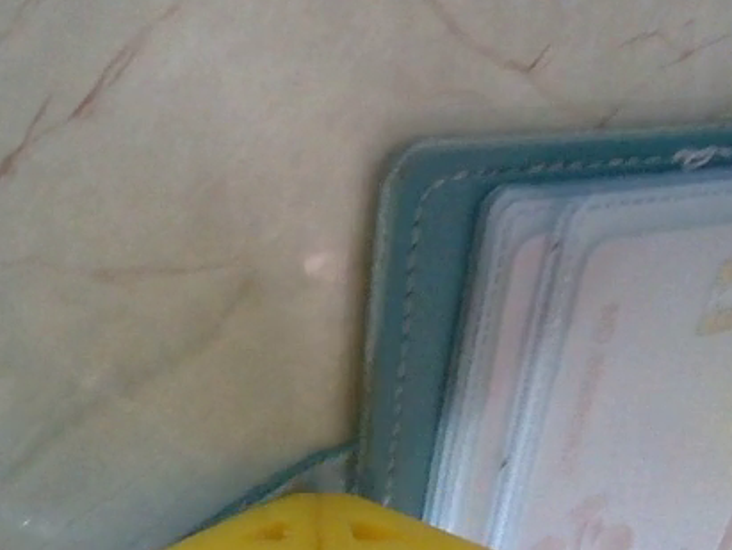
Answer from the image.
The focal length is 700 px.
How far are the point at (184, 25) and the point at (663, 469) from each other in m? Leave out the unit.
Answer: 0.096
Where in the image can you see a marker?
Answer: no marker visible
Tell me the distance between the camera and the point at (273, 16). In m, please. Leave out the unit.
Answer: 0.065
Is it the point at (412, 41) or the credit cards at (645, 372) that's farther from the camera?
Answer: credit cards at (645, 372)
